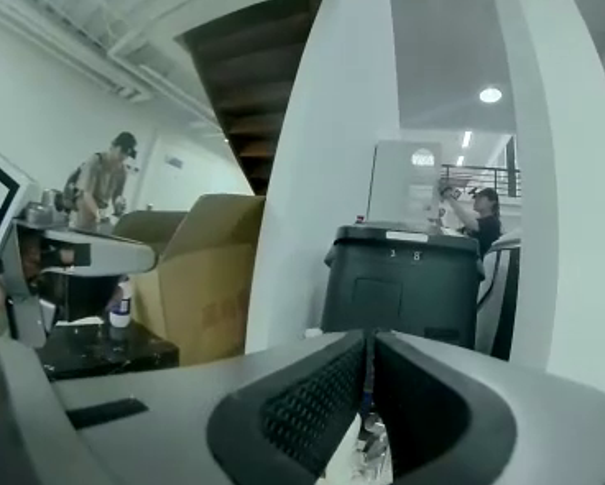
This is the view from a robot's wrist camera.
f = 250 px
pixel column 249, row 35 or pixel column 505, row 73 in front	Pixel column 249, row 35.
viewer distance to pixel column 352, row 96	128 cm.
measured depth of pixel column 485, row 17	227 cm.
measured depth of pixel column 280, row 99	184 cm.
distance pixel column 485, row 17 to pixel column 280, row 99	395 cm.
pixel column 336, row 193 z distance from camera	127 cm.
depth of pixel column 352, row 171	147 cm.
